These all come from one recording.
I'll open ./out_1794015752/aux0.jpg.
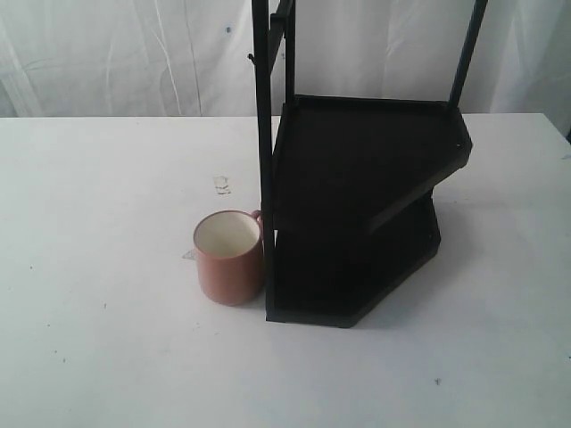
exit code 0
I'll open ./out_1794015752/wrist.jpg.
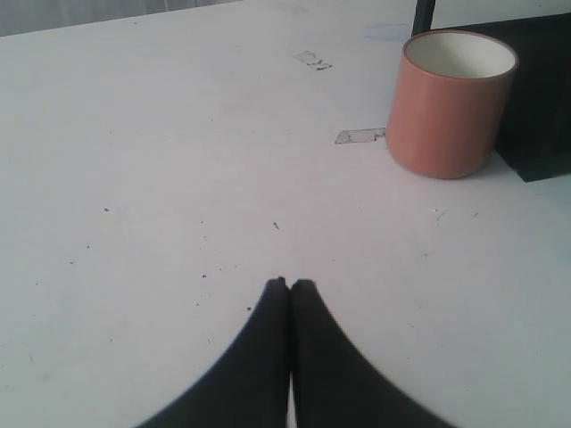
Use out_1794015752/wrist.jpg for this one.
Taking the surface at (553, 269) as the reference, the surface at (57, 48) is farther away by 29.4 centimetres.
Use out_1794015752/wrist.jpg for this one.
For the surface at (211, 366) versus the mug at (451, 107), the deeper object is the mug at (451, 107).
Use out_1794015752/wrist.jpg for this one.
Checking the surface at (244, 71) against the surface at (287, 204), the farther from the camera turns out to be the surface at (244, 71).
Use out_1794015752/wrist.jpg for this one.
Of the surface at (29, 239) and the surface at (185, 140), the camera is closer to the surface at (29, 239).
